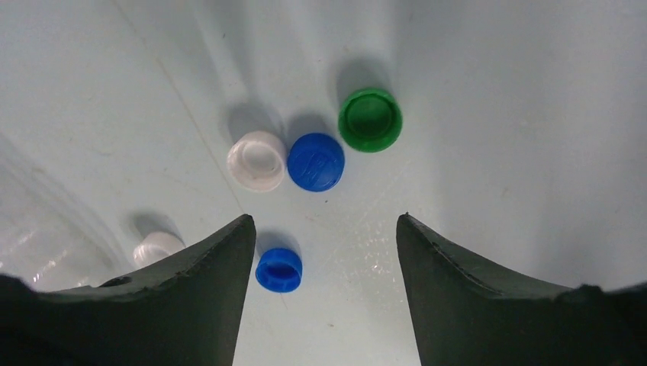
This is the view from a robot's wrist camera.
Question: Can you estimate how wide the blue cap at <315, 158> actually is? Roughly is fine.
Answer: 3 cm.

Question: What depth would a depth sensor at the camera report for the blue cap at <315, 158>? Roughly is fine.
Answer: 17 cm.

Question: 6 cm wide hole, the green cap at <369, 114> pass or not
Answer: Yes.

Question: how far between the blue cap at <315, 158> and the green cap at <369, 114>
Roughly is fine.
Answer: 4 cm.

Question: I'd like to know the width of the white cap at <257, 154>. Roughly is fine.
Answer: 3 cm.

